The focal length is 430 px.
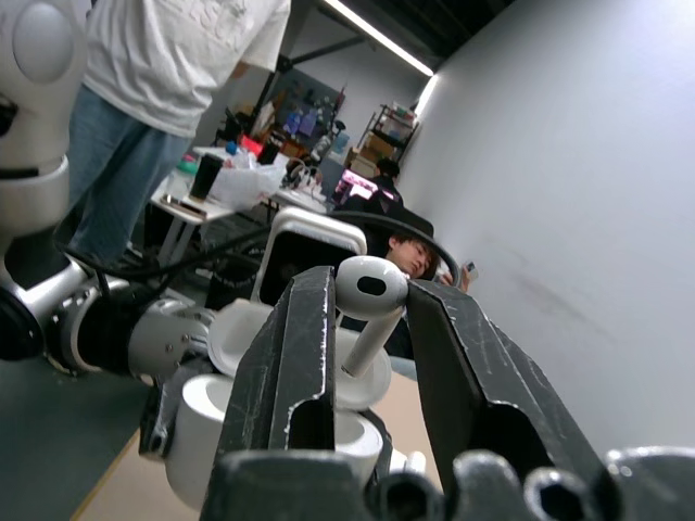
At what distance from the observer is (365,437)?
13.5cm

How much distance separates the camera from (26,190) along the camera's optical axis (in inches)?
8.95

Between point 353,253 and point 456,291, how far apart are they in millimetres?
106

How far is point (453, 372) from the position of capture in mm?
69

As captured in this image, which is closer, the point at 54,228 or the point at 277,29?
the point at 54,228

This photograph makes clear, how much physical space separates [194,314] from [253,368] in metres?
0.230

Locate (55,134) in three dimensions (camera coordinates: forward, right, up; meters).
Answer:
(0.229, -0.154, 0.068)

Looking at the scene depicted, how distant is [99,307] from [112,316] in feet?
0.039

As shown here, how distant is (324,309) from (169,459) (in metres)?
0.077

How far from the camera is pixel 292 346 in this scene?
6.6cm

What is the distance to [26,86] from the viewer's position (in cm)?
19.4

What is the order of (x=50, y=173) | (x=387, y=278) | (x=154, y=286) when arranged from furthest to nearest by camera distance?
1. (x=154, y=286)
2. (x=50, y=173)
3. (x=387, y=278)

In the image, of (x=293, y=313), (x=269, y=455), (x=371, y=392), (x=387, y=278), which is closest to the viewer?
(x=269, y=455)

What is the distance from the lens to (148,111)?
108.5 centimetres

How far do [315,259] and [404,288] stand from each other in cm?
9.3

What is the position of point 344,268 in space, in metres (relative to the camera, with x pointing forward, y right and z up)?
(0.107, 0.000, -0.002)

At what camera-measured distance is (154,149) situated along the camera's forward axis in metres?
1.189

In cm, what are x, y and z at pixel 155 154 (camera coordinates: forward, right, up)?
(119.9, -52.4, 29.5)

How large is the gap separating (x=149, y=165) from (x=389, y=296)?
1269 mm

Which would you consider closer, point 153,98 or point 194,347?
point 194,347

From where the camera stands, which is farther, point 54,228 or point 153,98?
point 153,98

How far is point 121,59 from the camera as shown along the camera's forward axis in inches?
39.94

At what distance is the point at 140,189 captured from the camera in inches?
48.92
